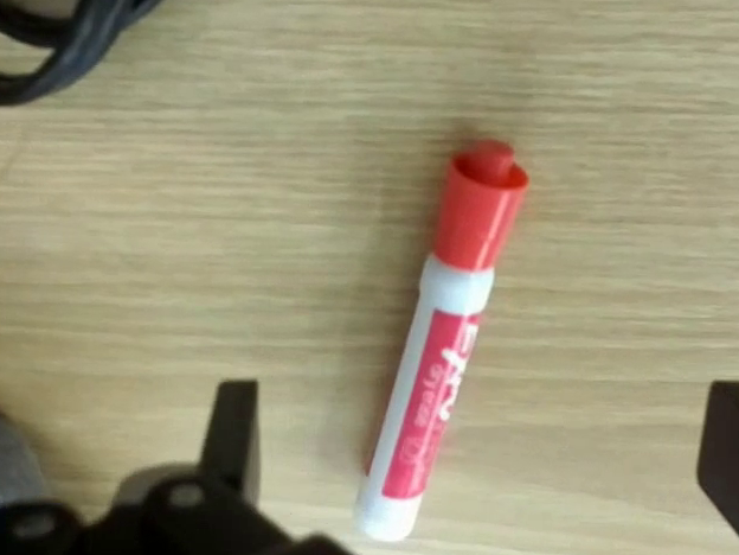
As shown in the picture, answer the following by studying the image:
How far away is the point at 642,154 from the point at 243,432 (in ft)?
0.393

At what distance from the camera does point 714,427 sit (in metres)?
0.162

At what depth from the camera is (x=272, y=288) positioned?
0.227 meters

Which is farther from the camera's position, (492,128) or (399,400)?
(399,400)

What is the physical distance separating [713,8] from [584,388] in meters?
0.101

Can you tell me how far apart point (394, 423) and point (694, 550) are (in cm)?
10.8

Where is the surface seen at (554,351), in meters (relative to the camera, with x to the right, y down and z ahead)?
(0.049, 0.020, 0.233)

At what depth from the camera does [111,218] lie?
0.713 ft

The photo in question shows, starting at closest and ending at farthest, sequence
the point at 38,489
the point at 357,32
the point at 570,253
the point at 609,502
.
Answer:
the point at 357,32 → the point at 570,253 → the point at 38,489 → the point at 609,502

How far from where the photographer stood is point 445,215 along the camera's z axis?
205 millimetres

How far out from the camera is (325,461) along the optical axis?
0.258m

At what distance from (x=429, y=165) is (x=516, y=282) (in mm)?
39

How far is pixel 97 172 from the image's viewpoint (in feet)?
0.692

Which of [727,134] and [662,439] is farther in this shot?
[662,439]

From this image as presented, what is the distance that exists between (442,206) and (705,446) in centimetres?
7.8

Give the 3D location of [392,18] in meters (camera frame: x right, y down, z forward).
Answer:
(0.005, -0.055, 0.190)

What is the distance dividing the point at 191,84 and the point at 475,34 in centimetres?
6.4

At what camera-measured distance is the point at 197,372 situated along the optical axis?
0.242m

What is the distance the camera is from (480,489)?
0.261 meters

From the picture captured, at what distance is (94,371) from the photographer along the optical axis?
24.3 centimetres

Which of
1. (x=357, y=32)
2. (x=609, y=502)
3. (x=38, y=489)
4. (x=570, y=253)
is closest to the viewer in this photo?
(x=357, y=32)

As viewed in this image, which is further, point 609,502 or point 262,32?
point 609,502

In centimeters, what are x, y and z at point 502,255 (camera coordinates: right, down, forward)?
(3.3, -0.5, 21.9)
